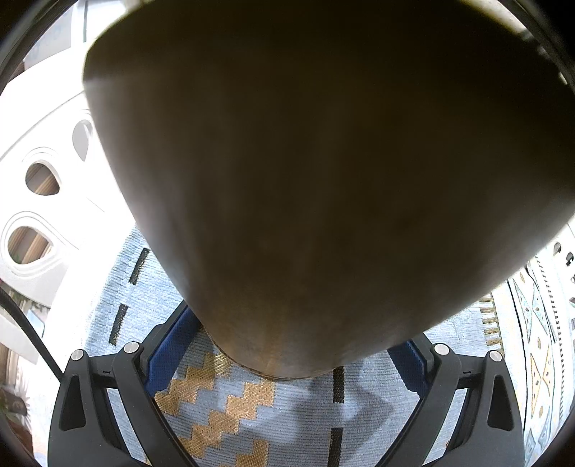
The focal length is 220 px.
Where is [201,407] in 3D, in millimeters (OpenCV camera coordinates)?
(-41, 83, 79)

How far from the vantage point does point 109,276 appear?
108 millimetres

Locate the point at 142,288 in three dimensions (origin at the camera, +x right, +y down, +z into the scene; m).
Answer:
(-0.086, 0.030, 0.111)

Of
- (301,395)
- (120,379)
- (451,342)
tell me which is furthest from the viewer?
(451,342)

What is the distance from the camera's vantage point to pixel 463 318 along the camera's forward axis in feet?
0.41

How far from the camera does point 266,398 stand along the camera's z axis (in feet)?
0.29

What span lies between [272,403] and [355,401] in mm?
43

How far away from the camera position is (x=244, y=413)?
0.08 metres

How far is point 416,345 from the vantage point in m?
0.07

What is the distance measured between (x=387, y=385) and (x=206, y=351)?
0.10 m

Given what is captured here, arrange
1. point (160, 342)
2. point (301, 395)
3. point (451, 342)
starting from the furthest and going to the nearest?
point (451, 342), point (301, 395), point (160, 342)

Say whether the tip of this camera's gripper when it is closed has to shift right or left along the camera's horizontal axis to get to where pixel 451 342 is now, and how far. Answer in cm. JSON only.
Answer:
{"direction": "right", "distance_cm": 12.1}

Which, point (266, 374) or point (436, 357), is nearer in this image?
point (436, 357)

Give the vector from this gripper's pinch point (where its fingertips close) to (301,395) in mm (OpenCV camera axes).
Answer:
(9, 44, -40)

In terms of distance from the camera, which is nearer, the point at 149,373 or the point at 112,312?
the point at 149,373

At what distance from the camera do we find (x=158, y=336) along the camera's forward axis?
0.239 feet

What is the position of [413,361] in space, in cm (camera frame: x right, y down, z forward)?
(5.5, 5.2, 7.1)

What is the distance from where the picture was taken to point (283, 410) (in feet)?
0.28

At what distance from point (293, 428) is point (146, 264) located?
128mm

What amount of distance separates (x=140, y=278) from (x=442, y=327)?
0.681ft

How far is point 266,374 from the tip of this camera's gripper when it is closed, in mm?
49

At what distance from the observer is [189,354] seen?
0.10 metres

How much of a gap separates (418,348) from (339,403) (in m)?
0.05

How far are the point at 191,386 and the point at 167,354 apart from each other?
0.03 m

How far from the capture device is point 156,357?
6.3 centimetres

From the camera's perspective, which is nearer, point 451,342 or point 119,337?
point 119,337
